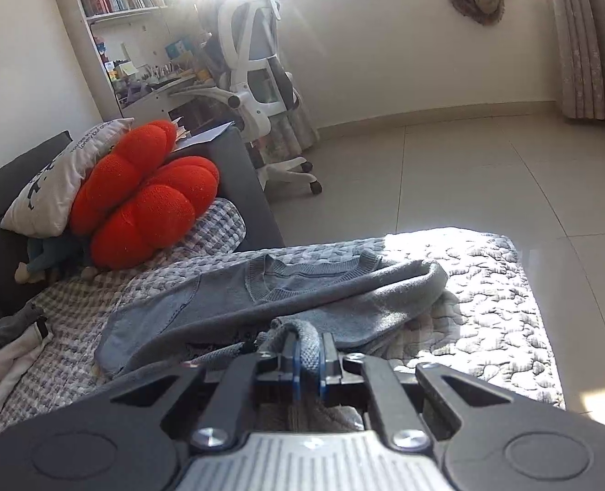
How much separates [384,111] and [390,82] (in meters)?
0.210

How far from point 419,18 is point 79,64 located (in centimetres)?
189.0

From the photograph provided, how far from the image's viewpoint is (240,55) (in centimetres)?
119.3

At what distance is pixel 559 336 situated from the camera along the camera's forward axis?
611 mm

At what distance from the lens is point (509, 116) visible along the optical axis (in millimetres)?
1750

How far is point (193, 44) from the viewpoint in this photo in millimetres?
1758

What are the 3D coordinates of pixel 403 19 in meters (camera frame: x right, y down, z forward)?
(0.607, -1.394, 1.685)

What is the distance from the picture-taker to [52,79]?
1057 millimetres

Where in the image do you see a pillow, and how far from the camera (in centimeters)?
(56, 178), 65.1 centimeters

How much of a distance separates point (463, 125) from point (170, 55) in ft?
6.190

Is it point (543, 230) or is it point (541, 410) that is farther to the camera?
point (543, 230)

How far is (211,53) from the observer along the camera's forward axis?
4.261ft

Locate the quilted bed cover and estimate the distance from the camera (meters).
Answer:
[490, 302], 0.313 meters

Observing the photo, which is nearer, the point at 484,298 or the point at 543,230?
the point at 484,298

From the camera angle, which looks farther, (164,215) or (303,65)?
(303,65)

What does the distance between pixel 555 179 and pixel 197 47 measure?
167.2 cm

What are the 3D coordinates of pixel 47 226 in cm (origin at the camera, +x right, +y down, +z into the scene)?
(-59.0, -4.9, 62.4)

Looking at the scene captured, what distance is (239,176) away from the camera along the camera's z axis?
963 mm

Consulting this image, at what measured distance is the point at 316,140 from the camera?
217.4cm
